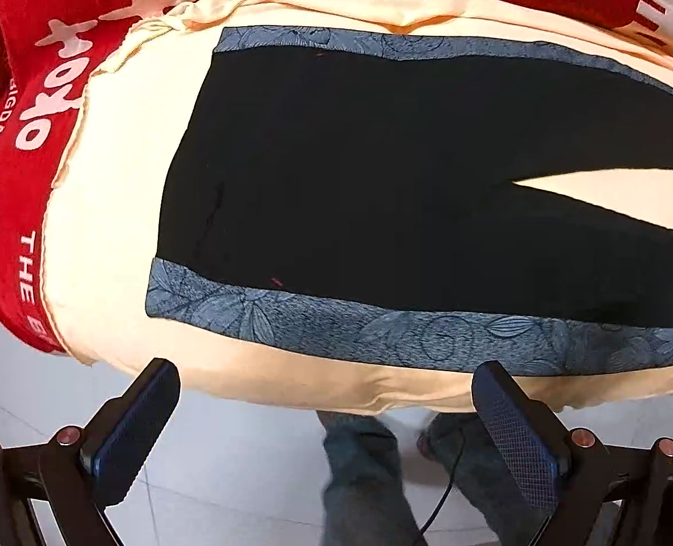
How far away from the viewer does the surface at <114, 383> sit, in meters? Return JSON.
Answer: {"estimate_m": 0.837}
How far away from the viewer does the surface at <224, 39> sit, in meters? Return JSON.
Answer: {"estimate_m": 0.342}
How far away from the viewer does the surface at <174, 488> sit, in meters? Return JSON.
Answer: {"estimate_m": 0.802}
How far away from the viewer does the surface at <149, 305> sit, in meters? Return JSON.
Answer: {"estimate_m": 0.305}
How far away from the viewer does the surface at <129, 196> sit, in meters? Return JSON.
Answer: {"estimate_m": 0.334}
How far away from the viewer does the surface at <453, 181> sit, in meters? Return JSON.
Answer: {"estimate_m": 0.301}
